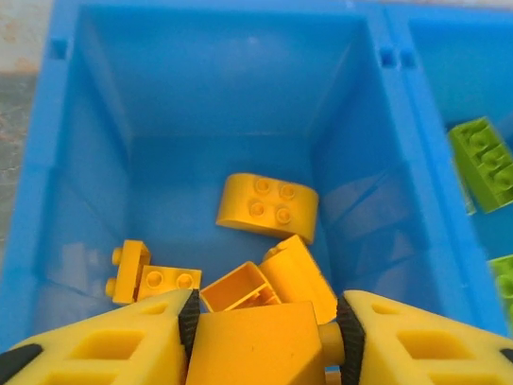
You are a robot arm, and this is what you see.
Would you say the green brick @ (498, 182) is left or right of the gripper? Should be right.
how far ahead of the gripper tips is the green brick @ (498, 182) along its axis 6.4 inches ahead.
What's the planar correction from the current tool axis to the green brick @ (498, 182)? Move the gripper 6.4 inches right and 1.9 inches down.
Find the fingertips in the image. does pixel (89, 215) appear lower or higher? Pixel (89, 215) is higher in the image.
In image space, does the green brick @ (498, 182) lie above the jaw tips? Yes.
